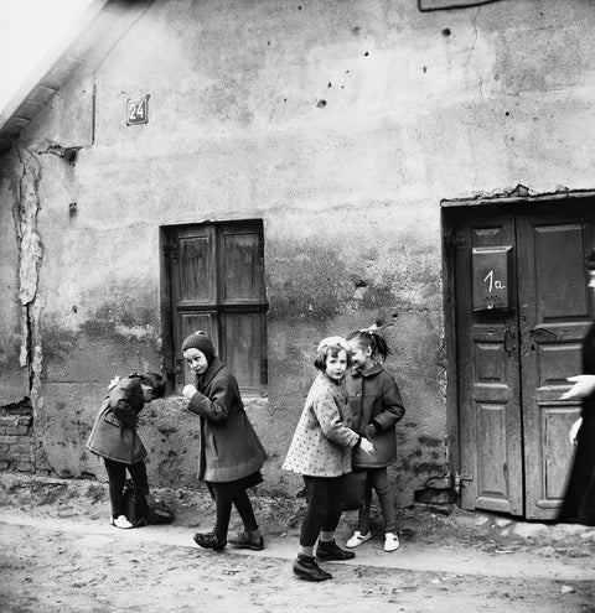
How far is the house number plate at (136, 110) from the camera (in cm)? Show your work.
Edges: (138, 98), (138, 124)
Physical size: about 24.0 cm
Size in the image = 124 - 98 = 26 px
Focal length: about 820 px
Distance = focal length * physical size / size in the image = 820 * 24.0 / 26 = 756.9 cm
